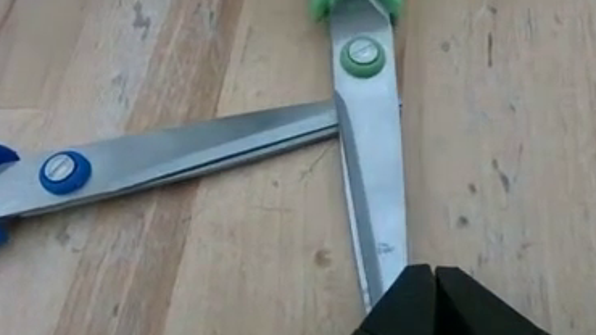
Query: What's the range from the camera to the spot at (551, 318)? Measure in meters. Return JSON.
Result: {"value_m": 0.103}
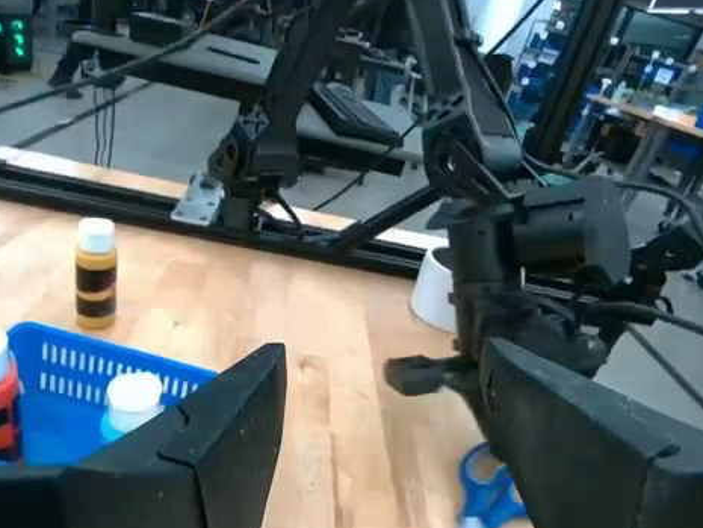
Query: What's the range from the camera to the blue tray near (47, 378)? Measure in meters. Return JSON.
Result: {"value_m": 0.356}
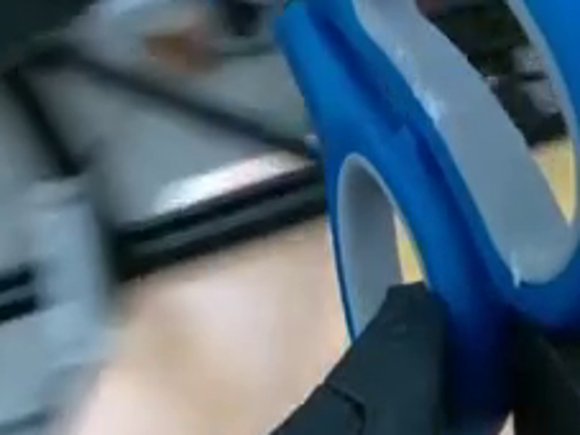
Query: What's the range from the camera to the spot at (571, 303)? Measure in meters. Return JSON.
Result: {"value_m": 0.082}
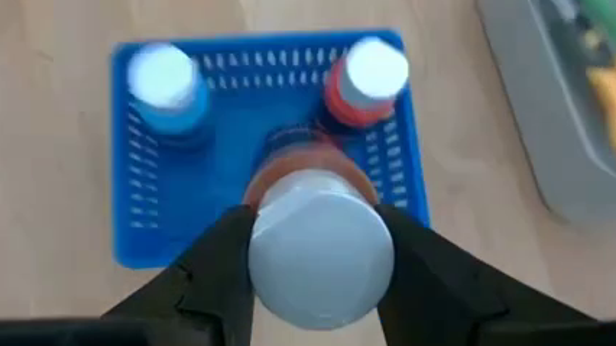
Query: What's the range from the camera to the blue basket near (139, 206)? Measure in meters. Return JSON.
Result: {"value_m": 0.250}
